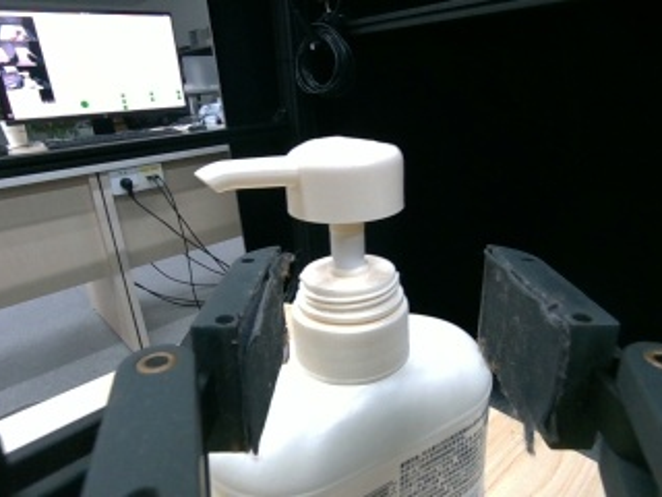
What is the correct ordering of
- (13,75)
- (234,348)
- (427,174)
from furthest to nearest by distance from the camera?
(13,75), (427,174), (234,348)

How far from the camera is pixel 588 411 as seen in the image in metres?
0.073

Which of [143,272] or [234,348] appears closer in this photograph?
[234,348]

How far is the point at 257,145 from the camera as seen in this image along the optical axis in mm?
1328

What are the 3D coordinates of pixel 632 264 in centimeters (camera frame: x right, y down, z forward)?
(61.8, 3.2, 89.0)

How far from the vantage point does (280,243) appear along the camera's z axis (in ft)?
4.878

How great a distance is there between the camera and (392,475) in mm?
130

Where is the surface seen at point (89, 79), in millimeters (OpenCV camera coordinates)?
(-871, -611, 1654)

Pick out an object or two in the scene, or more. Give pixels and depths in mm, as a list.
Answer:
- bottle (356,413): 125 mm

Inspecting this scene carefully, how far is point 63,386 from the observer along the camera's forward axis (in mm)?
1551

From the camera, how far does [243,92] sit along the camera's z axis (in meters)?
1.277

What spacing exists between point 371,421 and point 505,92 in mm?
1005

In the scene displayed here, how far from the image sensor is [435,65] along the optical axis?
1066 millimetres

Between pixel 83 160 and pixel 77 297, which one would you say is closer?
pixel 83 160

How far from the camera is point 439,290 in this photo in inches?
50.40

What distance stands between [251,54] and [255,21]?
8.6 centimetres

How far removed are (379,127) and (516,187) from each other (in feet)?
1.337

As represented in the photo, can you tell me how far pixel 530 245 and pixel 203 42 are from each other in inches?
235.43
